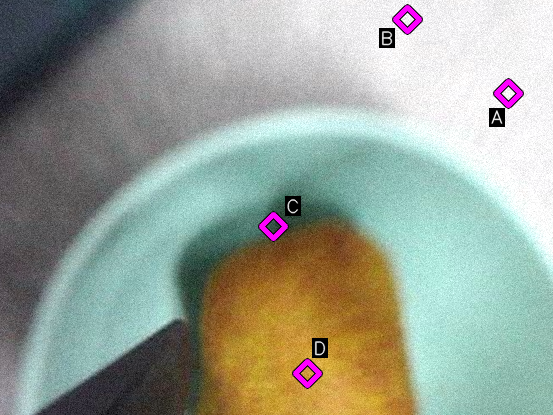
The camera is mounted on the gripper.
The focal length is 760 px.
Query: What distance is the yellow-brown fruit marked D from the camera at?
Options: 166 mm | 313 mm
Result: 166 mm
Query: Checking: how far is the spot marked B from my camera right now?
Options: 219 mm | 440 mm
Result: 219 mm
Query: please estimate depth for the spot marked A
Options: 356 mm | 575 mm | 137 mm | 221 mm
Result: 221 mm
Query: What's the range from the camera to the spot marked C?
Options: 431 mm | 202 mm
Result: 202 mm
